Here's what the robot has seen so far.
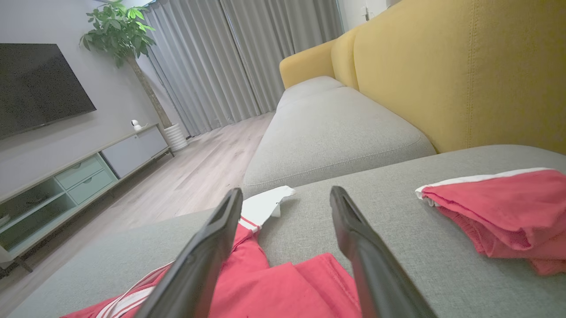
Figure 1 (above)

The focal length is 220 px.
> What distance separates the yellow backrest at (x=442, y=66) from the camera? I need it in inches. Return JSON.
{"value_in": 18.6}
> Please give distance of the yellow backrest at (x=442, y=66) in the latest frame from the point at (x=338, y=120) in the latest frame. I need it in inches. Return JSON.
{"value_in": 13.5}
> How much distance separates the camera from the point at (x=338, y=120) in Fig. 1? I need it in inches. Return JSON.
{"value_in": 30.4}
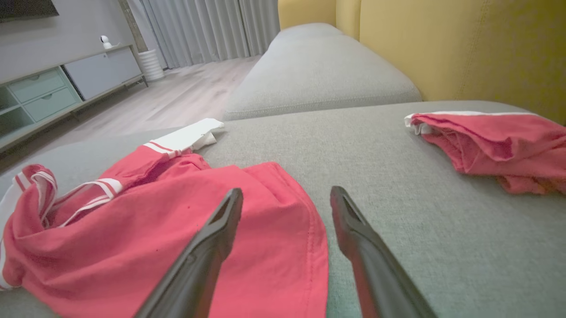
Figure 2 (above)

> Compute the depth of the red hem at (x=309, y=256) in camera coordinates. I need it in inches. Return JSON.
{"value_in": 6.6}
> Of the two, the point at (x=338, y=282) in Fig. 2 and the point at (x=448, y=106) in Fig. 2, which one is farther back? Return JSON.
{"value": "point at (x=448, y=106) in Fig. 2"}
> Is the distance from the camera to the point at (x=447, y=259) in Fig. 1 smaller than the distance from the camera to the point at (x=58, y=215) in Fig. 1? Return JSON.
{"value": true}
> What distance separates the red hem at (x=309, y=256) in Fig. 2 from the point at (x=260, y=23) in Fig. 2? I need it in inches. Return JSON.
{"value_in": 147.7}
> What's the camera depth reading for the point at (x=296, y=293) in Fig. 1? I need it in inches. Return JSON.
{"value_in": 8.0}
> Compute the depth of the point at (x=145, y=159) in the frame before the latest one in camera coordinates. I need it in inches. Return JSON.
{"value_in": 99.3}
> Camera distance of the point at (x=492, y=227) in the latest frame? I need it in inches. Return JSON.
{"value_in": 6.7}
